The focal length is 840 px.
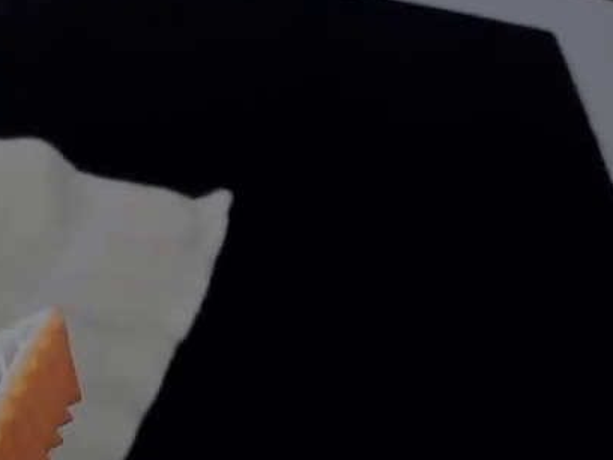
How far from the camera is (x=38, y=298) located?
38.5 cm

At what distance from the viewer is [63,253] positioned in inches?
16.40

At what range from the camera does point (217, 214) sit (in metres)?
0.462

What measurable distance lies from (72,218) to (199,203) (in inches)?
2.95

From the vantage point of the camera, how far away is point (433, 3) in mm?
895

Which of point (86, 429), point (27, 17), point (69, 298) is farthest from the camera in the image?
point (27, 17)

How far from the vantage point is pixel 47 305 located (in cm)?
38.2

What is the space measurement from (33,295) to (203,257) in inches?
3.73

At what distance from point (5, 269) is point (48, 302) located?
34 mm

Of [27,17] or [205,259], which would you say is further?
[27,17]

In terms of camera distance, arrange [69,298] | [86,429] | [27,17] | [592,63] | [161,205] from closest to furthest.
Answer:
[86,429]
[69,298]
[161,205]
[27,17]
[592,63]

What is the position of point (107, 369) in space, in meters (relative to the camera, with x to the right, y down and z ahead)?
(-0.089, 0.062, 0.356)

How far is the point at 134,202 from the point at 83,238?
0.151ft

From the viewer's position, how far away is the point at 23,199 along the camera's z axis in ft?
1.454

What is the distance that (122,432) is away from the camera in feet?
1.075

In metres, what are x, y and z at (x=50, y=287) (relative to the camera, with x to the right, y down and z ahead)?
(-0.128, 0.029, 0.393)

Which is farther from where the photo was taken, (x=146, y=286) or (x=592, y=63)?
(x=592, y=63)

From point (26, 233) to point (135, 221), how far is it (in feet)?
0.209

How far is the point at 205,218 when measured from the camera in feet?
1.511

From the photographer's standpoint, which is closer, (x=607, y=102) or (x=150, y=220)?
(x=150, y=220)

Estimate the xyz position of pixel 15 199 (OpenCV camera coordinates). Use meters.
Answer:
(-0.165, -0.016, 0.443)

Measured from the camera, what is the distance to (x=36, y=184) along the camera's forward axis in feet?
1.483

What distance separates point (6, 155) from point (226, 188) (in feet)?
0.459
